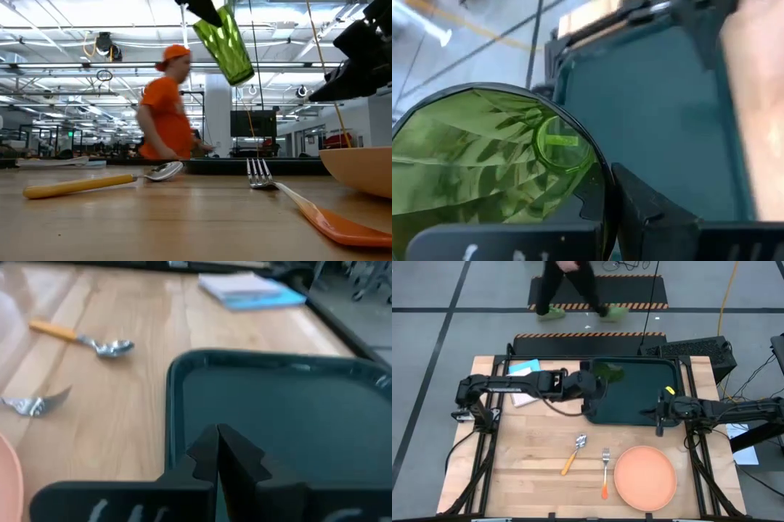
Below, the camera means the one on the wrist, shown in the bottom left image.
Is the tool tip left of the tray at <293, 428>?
Yes.
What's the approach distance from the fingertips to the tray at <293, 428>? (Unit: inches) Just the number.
5.9
